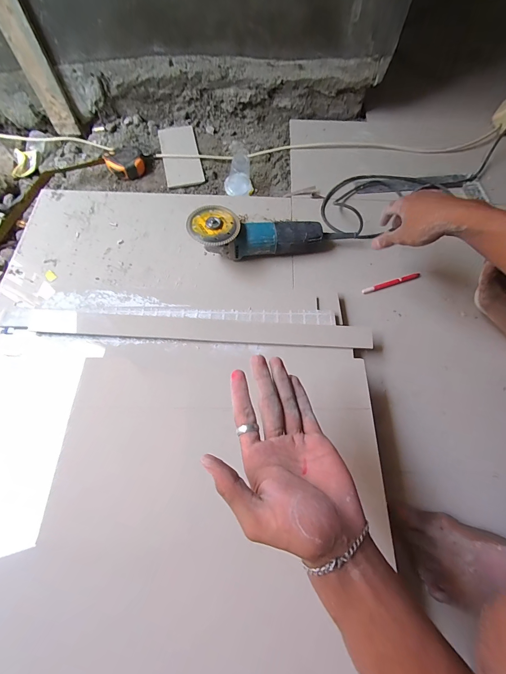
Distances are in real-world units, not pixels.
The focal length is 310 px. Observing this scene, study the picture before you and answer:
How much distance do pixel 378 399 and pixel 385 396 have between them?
0.017 m

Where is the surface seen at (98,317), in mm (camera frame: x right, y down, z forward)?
(-269, -33, 540)

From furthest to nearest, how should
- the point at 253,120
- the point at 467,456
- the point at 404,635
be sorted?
the point at 253,120 > the point at 467,456 > the point at 404,635

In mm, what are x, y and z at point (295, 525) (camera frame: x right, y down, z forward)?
(31, 139, 227)

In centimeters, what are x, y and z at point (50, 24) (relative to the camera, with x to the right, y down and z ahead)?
(-43.6, -67.4, 66.6)

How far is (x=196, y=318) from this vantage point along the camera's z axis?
546 mm

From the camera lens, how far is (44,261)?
2.129 feet

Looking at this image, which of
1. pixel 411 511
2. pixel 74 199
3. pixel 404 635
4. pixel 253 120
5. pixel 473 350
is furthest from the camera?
pixel 253 120

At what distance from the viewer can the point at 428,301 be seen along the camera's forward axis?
0.625 metres

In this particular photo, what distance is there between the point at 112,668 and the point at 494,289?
0.944 metres

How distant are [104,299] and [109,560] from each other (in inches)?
22.75

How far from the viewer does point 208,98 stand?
2.676ft

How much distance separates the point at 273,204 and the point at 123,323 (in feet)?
1.426

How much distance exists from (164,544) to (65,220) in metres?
0.795

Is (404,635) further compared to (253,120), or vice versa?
(253,120)

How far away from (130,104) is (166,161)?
0.206 meters

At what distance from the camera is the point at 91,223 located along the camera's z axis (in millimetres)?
690

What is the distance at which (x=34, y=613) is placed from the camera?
0.556 meters

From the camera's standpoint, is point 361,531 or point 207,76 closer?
point 361,531

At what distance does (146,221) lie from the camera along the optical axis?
69.1cm

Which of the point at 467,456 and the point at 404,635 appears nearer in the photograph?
the point at 404,635

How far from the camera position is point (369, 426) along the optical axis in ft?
1.471

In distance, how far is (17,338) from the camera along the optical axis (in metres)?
0.539
